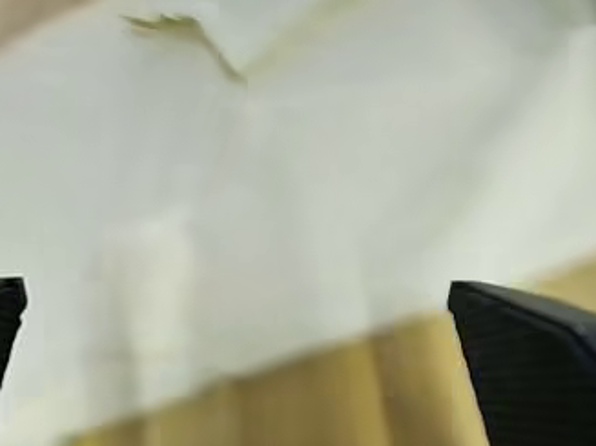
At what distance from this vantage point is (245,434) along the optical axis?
15.9 cm

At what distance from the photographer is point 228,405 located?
166mm

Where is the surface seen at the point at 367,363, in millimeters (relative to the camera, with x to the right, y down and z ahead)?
(19, 39, 157)

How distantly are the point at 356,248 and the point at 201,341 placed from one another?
5.9 centimetres

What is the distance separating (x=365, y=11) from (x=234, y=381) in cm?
15.7

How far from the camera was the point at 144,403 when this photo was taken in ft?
0.57

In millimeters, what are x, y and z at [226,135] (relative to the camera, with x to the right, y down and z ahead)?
(-30, -36, 228)

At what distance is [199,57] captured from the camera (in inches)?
10.43

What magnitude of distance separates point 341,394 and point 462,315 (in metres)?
0.07

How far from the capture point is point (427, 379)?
0.491 ft

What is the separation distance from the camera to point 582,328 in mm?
71

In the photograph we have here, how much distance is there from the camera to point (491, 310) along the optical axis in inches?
3.49

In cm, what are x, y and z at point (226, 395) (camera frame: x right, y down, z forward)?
(-2.2, 5.3, 16.7)

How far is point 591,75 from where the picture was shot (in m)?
0.18

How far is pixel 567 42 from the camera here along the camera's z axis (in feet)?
0.61

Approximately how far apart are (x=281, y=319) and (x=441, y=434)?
56mm
